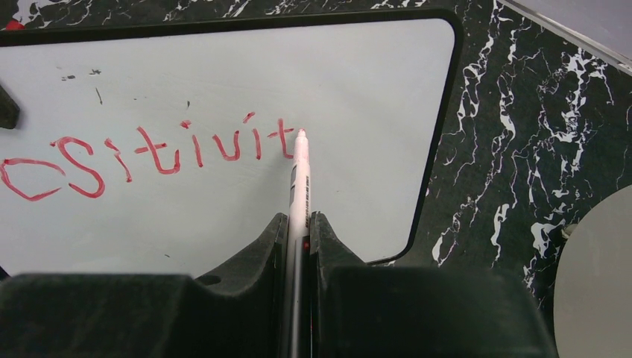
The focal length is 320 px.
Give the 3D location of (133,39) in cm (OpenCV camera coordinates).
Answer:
(-8.5, -6.7, 14.9)

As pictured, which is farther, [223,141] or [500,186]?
[500,186]

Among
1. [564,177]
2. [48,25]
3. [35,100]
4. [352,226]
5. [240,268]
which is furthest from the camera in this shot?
[564,177]

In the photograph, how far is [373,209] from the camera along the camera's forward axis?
25.0 centimetres

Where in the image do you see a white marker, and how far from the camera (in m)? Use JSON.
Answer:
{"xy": [300, 179], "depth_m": 0.159}

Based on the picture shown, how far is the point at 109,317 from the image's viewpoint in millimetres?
32

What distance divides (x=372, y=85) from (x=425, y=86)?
3.3 cm

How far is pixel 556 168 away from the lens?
15.34 inches

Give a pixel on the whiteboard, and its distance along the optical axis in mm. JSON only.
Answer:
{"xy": [223, 74], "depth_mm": 168}

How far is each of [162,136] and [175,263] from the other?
0.10 metres

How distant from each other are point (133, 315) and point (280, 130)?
0.552 feet

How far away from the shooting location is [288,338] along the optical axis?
0.303 ft

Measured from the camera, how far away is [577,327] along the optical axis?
0.30 metres

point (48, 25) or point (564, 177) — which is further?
point (564, 177)

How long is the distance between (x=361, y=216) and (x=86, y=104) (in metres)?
0.19

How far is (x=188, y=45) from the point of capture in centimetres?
15.6

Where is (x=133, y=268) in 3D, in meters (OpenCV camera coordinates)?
(-0.130, 0.061, 0.228)

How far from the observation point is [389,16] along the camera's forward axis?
168 mm

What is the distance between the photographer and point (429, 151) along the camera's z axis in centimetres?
22.4
